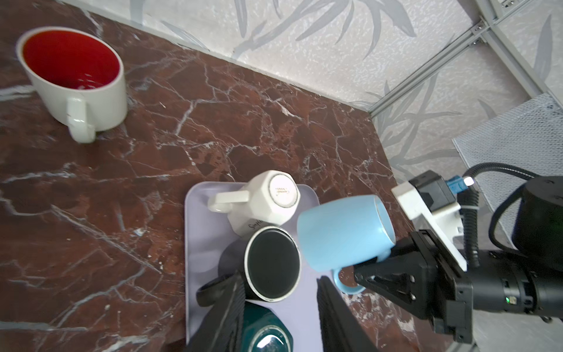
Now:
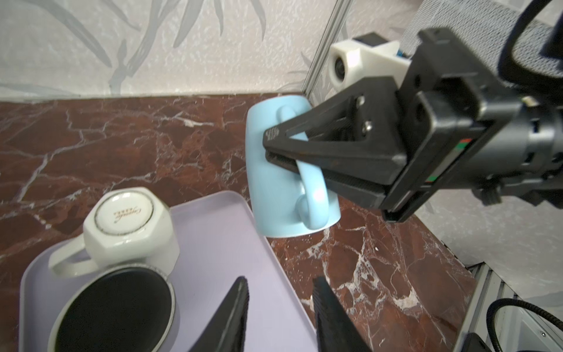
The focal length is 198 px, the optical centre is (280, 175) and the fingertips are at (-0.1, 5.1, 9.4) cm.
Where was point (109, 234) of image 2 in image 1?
[275, 203]
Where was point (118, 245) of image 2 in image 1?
[277, 213]
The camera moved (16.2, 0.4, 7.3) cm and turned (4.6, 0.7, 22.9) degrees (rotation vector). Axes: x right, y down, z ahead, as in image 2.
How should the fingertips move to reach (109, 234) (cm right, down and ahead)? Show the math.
In image 1: (275, 203)
Lens distortion: small
Without the rotation = (275, 203) rotated by (-4.6, -0.7, -22.9) degrees = (287, 219)
Disparity in x = 287 - 109 = 178 px
Pixels from centre = 287 - 280 = 7 px
Depth = (focal length × move right - pixels from centre × move ahead) / disparity = (198 × 16.2 - 7 × 7.3) / 178 = (3207.6 - 51.1) / 178 = 3156.5 / 178 = 17.7 cm
Right of the camera ≈ -15.3 cm
Down from the camera ≈ 5.0 cm
Offset = (right, down, depth) - fingertips = (-15.3, 5.0, 17.7) - (-0.1, 5.1, 9.4) = (-15.2, -0.1, 8.3) cm
Between the fingers? no
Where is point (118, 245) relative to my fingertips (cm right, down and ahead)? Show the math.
In image 1: (277, 213)
Lens distortion: small
Without the rotation = (277, 213) rotated by (-4.6, -0.7, -22.9) degrees = (293, 228)
Disparity in x = 293 - 118 = 175 px
Pixels from centre = 293 - 280 = 13 px
Depth = (focal length × move right - pixels from centre × move ahead) / disparity = (198 × 16.2 - 13 × 7.3) / 175 = (3207.6 - 94.9) / 175 = 3112.7 / 175 = 17.8 cm
Right of the camera ≈ -14.6 cm
Down from the camera ≈ 6.0 cm
Offset = (right, down, depth) - fingertips = (-14.6, 6.0, 17.8) - (-0.1, 5.1, 9.4) = (-14.5, 0.9, 8.4) cm
Between the fingers? no
